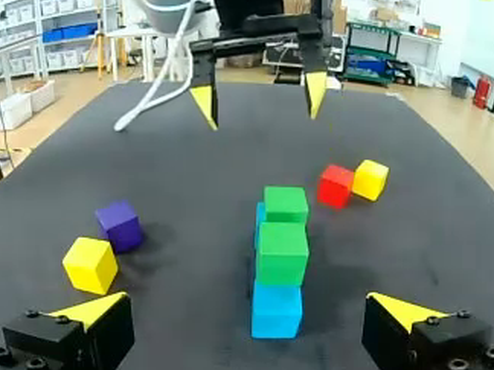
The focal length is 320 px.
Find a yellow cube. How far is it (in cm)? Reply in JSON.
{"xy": [371, 178], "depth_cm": 33.5}
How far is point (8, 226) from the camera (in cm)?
26.2
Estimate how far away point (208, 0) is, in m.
0.34
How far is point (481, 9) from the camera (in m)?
3.31
